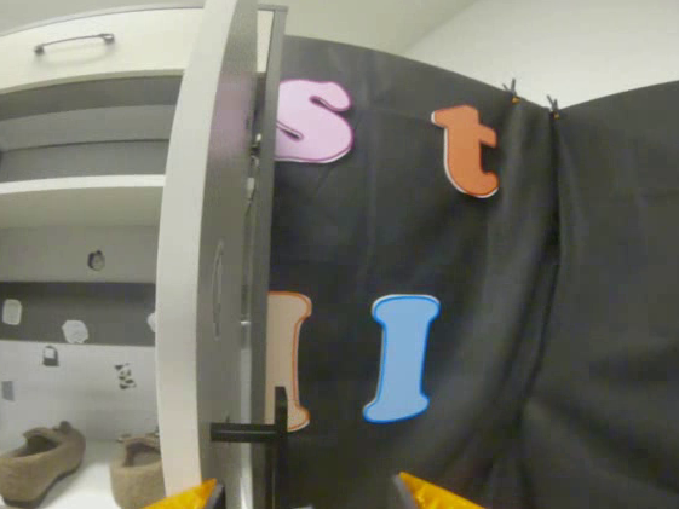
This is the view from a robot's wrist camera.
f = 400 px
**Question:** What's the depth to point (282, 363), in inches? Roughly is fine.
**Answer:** about 28 inches

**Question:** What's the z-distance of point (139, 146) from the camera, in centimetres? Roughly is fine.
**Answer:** about 61 centimetres

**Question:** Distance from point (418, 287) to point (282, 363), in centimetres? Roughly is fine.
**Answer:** about 32 centimetres

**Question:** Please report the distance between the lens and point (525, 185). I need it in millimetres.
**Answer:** about 895 millimetres

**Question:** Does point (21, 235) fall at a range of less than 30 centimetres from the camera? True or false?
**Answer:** false

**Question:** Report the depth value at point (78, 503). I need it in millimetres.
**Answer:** about 318 millimetres

